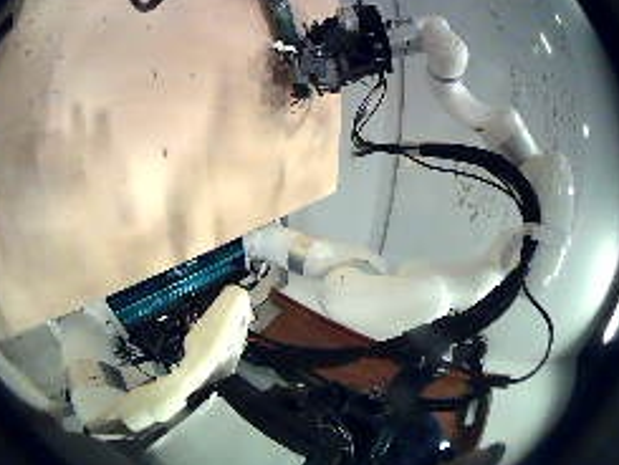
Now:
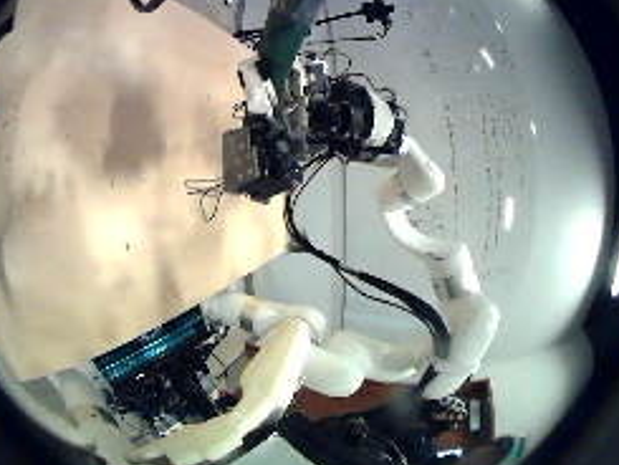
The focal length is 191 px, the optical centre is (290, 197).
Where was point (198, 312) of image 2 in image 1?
[240, 245]
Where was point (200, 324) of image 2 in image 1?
[241, 260]
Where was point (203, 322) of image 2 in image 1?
[243, 258]
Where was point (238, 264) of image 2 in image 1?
[289, 195]
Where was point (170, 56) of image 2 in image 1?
out of view
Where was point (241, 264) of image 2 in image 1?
[291, 195]
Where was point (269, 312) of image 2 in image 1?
[323, 251]
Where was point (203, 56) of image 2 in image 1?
out of view
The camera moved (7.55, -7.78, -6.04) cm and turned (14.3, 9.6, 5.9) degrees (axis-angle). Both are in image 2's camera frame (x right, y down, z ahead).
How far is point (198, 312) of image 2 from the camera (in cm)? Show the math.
Match in image 1: (240, 245)
Lens distortion: too large to triangulate
Depth by eye ≈ 44.5 cm
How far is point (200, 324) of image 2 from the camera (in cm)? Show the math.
Match in image 1: (241, 260)
Lens distortion: too large to triangulate
Depth by eye ≈ 44.3 cm
